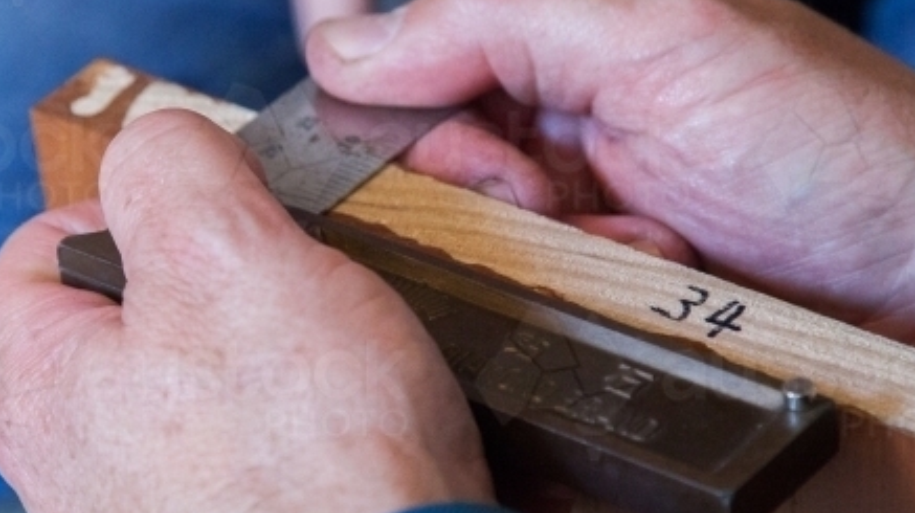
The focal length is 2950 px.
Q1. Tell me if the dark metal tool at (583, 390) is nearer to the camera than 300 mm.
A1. No

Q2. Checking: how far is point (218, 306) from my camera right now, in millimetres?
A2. 517 mm

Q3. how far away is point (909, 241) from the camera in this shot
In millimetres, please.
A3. 600 mm

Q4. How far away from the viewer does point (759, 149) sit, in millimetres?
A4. 588 mm

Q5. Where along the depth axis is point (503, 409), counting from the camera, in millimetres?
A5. 501 mm

